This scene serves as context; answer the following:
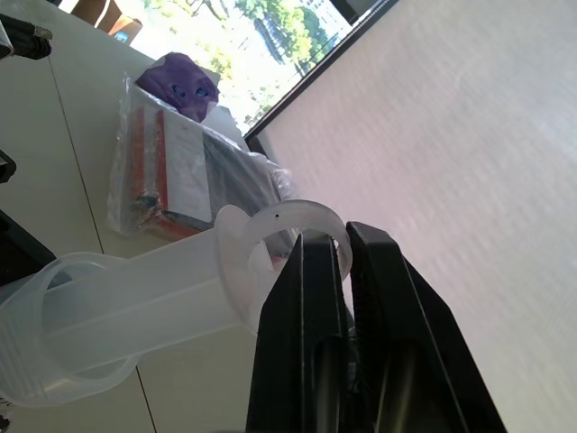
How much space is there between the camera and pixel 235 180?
500mm

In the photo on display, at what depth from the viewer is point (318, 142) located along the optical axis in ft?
3.10

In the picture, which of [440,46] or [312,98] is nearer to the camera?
[440,46]

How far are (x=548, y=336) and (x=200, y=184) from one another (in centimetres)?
65.2

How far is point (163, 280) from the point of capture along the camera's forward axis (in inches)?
4.02

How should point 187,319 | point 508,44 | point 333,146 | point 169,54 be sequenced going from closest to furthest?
point 187,319 < point 169,54 < point 508,44 < point 333,146

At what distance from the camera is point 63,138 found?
38.5 centimetres

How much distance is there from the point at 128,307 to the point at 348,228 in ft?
0.23

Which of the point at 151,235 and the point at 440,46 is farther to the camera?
the point at 440,46

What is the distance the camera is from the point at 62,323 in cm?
11.1

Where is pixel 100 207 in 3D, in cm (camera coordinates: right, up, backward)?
(-19.5, 1.0, -37.0)

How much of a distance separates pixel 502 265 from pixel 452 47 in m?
0.47

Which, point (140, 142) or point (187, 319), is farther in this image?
point (140, 142)

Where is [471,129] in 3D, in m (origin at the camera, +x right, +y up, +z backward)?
(0.384, 0.182, -0.732)

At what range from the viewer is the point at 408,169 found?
2.618 ft

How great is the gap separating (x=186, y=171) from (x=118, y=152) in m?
0.08

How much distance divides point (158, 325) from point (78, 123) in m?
0.41

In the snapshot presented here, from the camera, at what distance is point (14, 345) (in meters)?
0.11

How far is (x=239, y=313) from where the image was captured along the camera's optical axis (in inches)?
3.78

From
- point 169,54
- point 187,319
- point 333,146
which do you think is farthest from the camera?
point 333,146

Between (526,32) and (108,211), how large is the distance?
81.0 centimetres

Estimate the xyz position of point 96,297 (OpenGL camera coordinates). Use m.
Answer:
(-0.061, -0.026, -0.112)

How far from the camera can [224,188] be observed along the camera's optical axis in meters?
0.47
